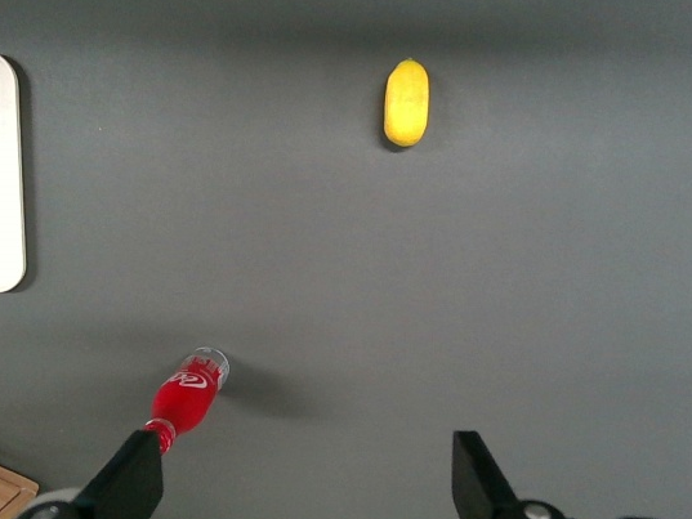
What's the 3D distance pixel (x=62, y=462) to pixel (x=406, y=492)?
43.9 cm
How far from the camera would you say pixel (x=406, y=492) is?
63.0 cm
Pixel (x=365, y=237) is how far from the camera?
58.4 cm
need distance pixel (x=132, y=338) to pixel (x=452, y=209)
41.2 cm
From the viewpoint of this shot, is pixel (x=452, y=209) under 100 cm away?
yes
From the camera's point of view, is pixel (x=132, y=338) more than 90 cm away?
no
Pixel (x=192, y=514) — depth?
62.3 cm
